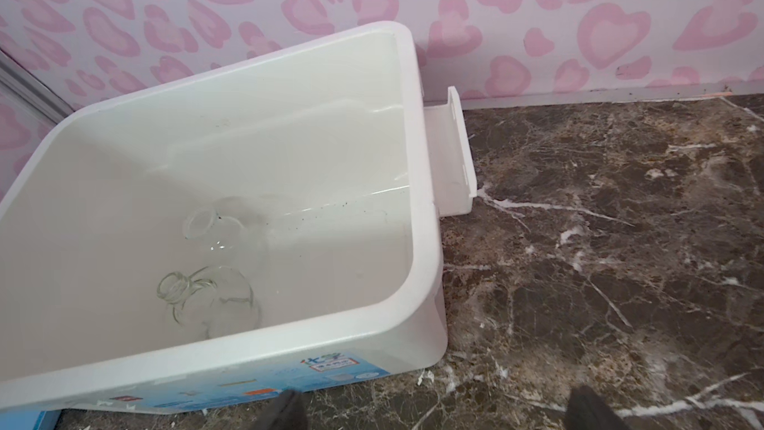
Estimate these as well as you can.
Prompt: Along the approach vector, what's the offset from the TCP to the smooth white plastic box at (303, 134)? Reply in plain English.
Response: The smooth white plastic box at (303, 134) lies ahead of the gripper tips, along the gripper axis, by 11.2 in.

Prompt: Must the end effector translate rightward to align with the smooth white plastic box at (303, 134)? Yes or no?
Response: no

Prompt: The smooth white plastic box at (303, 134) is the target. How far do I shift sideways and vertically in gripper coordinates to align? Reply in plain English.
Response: The in-plane displacement from the gripper axis to the smooth white plastic box at (303, 134) amounts to 4.7 in left and 1.0 in down.

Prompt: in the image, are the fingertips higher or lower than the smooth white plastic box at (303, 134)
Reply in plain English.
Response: The fingertips are lower in the image.

